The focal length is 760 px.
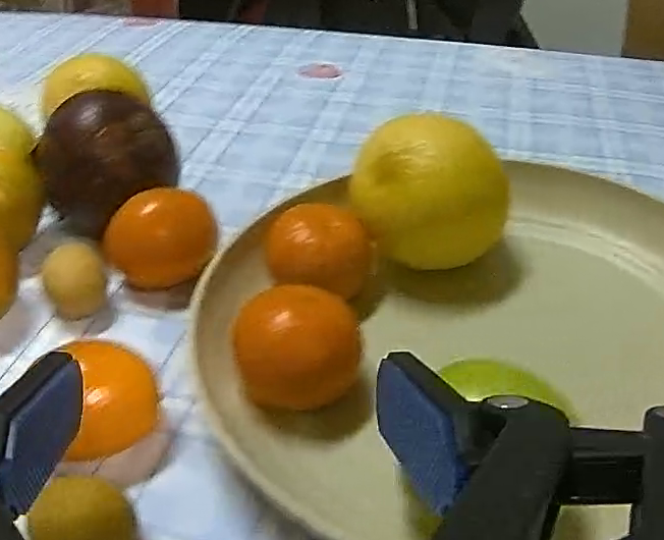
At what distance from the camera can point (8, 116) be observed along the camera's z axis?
0.317m

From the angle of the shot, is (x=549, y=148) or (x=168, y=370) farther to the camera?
(x=549, y=148)

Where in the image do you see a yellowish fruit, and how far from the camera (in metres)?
(84, 522), 0.173 metres

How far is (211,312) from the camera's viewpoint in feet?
0.798

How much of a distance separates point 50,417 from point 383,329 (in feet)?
0.531

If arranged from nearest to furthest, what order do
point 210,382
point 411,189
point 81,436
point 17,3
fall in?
point 81,436 → point 210,382 → point 411,189 → point 17,3

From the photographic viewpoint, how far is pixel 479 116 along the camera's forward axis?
412mm

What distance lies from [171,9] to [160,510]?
1.230 m

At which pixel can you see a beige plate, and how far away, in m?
[639,282], 0.272 m

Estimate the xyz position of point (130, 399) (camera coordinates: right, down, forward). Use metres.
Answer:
(-0.054, 0.036, 0.203)

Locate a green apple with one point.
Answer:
[501, 384]

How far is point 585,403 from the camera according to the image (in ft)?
0.755

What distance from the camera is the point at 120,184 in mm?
283

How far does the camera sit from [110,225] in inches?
10.77

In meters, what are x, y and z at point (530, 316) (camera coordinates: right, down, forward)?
(0.070, 0.017, 0.263)

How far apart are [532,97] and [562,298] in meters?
0.203

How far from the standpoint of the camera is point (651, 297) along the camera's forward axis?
264 millimetres

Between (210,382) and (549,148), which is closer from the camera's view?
(210,382)

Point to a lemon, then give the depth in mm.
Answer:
[430, 191], 246 mm

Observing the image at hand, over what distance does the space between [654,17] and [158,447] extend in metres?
0.574

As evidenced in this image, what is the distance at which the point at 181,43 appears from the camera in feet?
1.679
